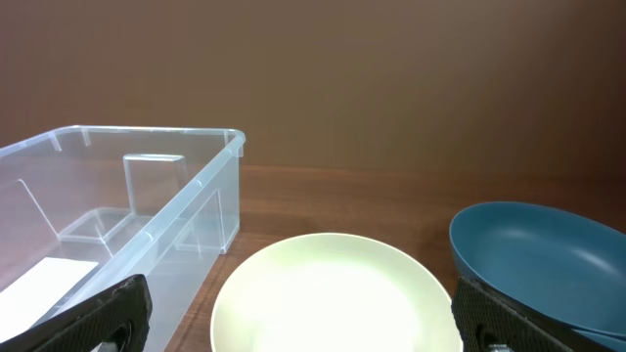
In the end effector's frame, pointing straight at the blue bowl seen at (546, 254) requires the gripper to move down.
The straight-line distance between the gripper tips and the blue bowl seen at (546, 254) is 412mm.
